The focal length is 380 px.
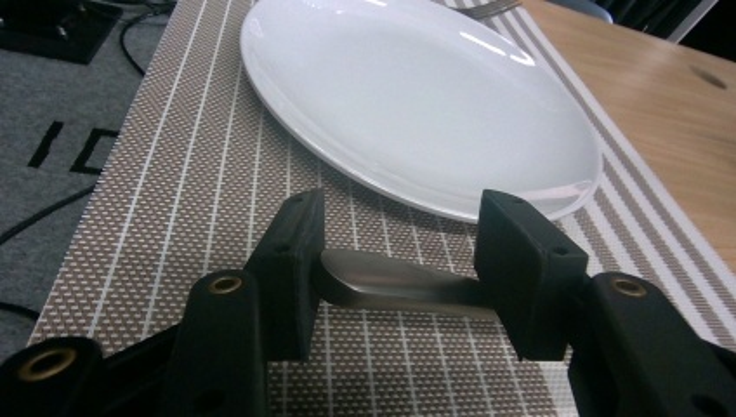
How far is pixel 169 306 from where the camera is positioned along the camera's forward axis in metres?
0.11

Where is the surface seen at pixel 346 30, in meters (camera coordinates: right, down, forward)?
(-0.014, -0.111, 0.233)

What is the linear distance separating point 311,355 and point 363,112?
12.3 centimetres

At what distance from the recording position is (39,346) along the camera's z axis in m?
0.06

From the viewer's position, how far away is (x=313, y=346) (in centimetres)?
11.4

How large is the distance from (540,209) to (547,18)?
33.5 centimetres

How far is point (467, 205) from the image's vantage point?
0.15 meters

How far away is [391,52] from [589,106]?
16.4 centimetres

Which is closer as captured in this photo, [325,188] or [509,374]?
[509,374]

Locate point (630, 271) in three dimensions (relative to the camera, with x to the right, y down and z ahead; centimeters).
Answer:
(12.6, 3.0, 18.0)

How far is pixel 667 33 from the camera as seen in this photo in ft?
6.95

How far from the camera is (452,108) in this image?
0.712 ft

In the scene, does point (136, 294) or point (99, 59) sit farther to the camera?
point (99, 59)

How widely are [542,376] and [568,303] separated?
0.07 m

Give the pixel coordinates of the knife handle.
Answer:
(394, 287)

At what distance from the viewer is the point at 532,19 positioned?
1.247 feet

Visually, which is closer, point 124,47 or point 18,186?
point 18,186

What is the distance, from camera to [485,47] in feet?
0.86
